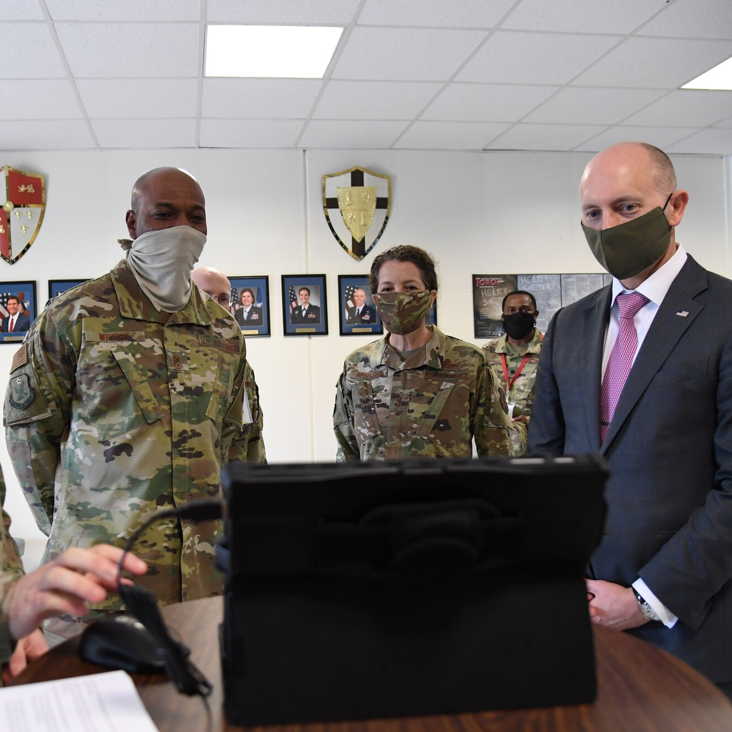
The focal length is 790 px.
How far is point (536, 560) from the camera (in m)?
0.665
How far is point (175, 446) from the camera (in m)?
1.464
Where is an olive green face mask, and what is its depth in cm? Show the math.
Position in the image: (630, 243)
Endpoints: (596, 257), (671, 226)
Span in the image = sqrt((671 - 596)**2 + (257 - 226)**2) = 81 px
Real span ~ 12.8 cm
Depth = focal length * real span / span in the image = 790 * 12.8 / 81 = 124.8 cm
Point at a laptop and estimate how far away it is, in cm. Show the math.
Position in the image: (406, 585)
Endpoints: (226, 608), (586, 562)
Span in the image = sqrt((586 - 226)**2 + (608 - 562)**2) = 363 px
Real span ~ 30.1 cm
Depth = focal length * real span / span in the image = 790 * 30.1 / 363 = 65.5 cm
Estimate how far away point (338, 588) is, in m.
0.656
